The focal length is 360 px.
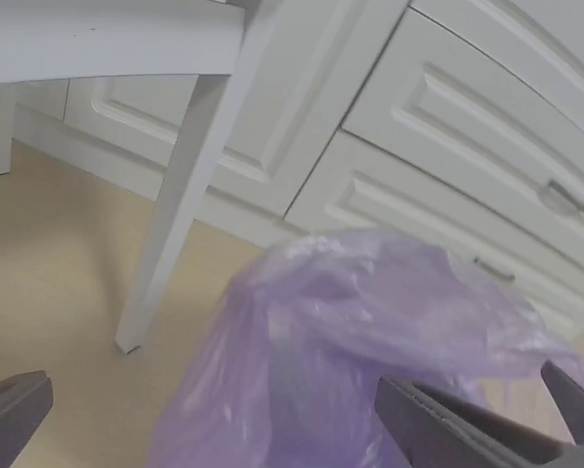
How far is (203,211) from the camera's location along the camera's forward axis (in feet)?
2.000

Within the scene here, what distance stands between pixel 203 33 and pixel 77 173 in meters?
0.512

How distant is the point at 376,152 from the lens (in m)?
0.519

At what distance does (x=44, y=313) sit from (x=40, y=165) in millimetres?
302

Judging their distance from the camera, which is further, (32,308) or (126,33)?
(32,308)

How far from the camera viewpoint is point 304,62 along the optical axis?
442 millimetres

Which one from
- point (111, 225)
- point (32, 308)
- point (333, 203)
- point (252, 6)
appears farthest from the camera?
point (333, 203)

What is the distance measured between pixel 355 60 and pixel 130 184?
41.6 cm

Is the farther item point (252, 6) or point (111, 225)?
point (111, 225)

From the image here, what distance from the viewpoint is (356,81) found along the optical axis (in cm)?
45.4

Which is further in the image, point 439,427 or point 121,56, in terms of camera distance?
point 121,56

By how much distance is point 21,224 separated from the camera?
1.382ft

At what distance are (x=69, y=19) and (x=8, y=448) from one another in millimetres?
135

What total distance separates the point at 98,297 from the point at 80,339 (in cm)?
6.6

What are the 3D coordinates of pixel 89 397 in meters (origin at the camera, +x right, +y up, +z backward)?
(-0.208, -0.182, -0.330)

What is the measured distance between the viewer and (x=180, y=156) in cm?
23.8

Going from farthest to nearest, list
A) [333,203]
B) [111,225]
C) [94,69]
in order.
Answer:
1. [333,203]
2. [111,225]
3. [94,69]

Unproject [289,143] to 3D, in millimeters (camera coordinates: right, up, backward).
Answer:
(-2, 130, -515)

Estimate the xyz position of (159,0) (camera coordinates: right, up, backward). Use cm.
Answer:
(-5.2, 9.9, -12.6)

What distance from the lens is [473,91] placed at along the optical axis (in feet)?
1.485

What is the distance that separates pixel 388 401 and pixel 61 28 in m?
0.160

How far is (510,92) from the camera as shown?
449mm

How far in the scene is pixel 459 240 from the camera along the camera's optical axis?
616 millimetres
